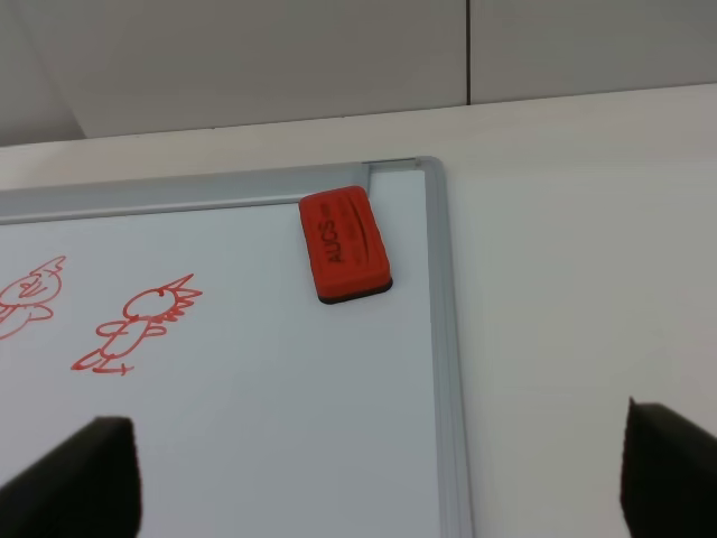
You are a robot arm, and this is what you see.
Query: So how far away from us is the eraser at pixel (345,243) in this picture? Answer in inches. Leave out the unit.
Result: 20.4
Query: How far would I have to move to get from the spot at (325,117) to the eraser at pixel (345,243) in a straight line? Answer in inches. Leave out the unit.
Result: 8.4
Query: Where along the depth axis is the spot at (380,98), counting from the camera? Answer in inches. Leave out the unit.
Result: 26.3
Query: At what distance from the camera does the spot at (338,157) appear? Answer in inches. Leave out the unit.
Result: 24.9
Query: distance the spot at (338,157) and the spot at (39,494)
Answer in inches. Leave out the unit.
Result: 22.0
